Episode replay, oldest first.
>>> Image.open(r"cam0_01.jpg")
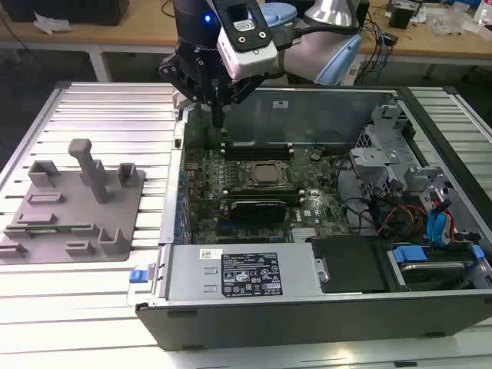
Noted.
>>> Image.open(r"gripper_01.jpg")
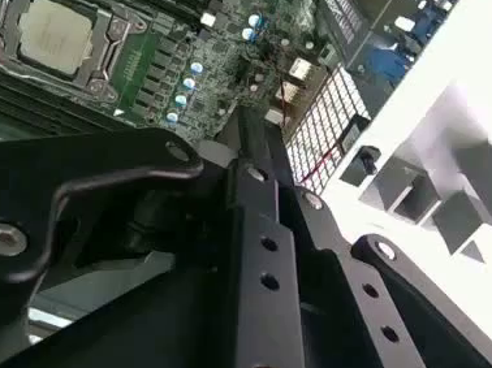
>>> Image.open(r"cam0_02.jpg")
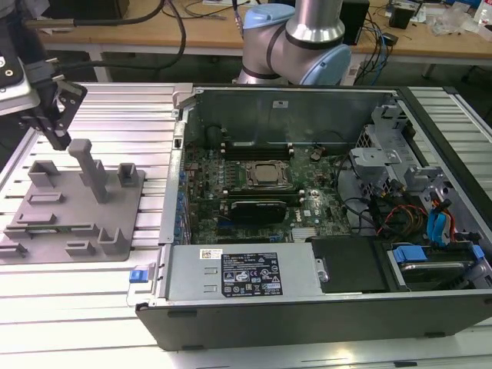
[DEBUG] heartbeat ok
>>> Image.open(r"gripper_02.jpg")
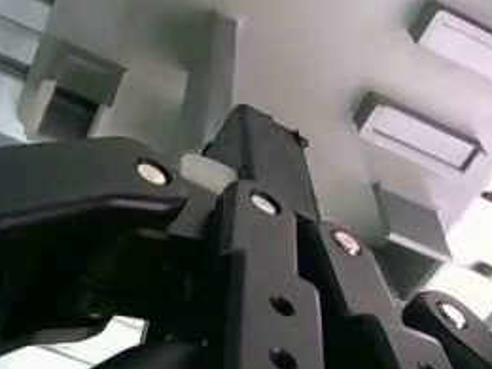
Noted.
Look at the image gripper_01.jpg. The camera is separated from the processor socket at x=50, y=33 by 0.324 m.
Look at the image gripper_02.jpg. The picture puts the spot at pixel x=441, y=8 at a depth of 0.310 m.
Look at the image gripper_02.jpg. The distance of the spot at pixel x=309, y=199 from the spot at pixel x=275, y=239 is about 0.031 m.
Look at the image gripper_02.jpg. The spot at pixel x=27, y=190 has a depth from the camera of 0.096 m.
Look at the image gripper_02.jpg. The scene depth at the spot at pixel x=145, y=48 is 0.328 m.
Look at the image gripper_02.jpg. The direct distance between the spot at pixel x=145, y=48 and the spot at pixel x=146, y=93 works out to 0.022 m.
